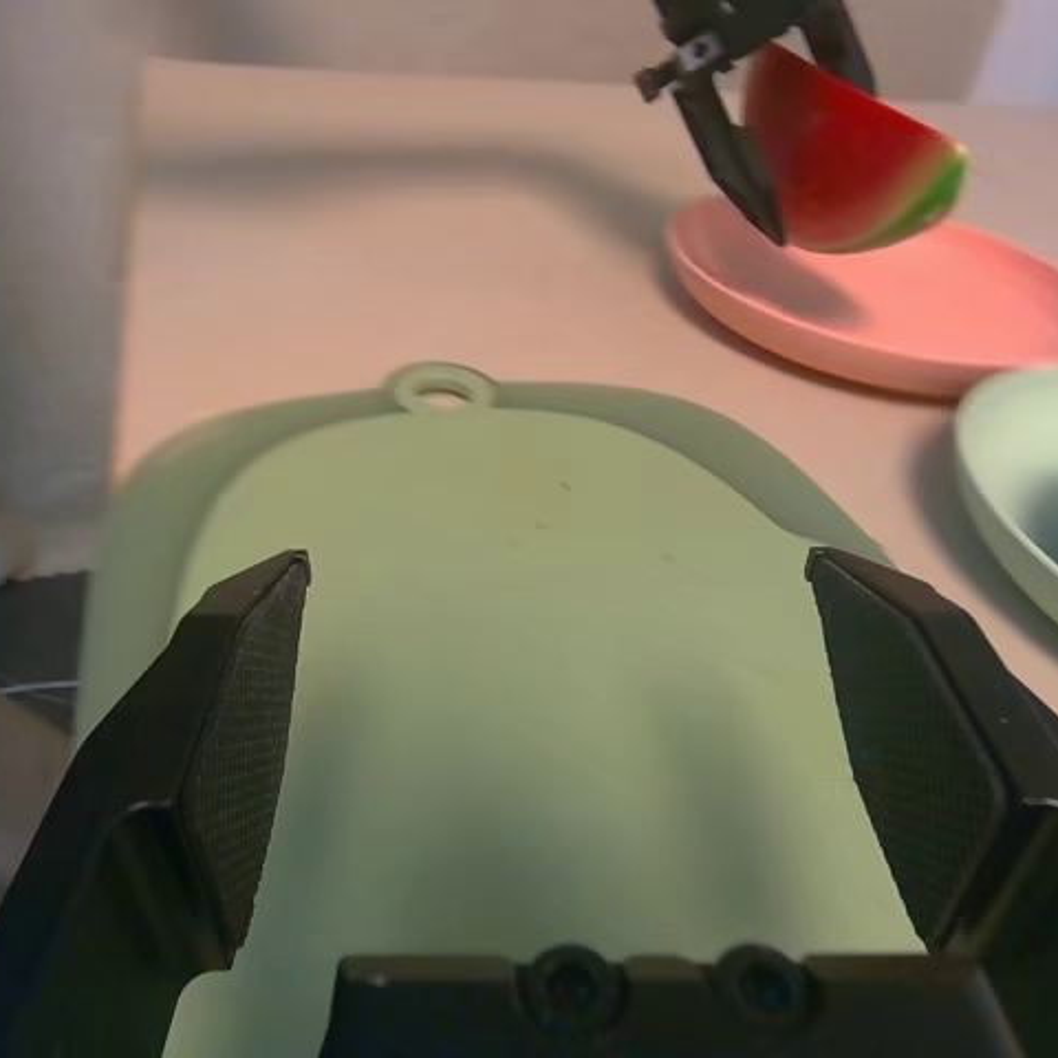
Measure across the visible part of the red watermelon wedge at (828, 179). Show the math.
Real size ≈ 6.3 cm
Edges: (793, 244), (872, 98)
Apparent size = sqrt((872 - 793)^2 + (244 - 98)^2) = 166 px
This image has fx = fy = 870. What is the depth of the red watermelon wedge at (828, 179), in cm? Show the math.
Distance from the camera = focal length * real size / apparent size = 870 * 6.3 / 166 = 33.0 cm
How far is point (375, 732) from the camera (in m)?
0.19
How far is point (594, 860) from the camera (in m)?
0.17
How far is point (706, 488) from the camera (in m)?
0.27
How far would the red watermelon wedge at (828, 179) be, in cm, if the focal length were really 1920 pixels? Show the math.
Distance from the camera = focal length * real size / apparent size = 1920 * 6.3 / 166 = 72.9 cm
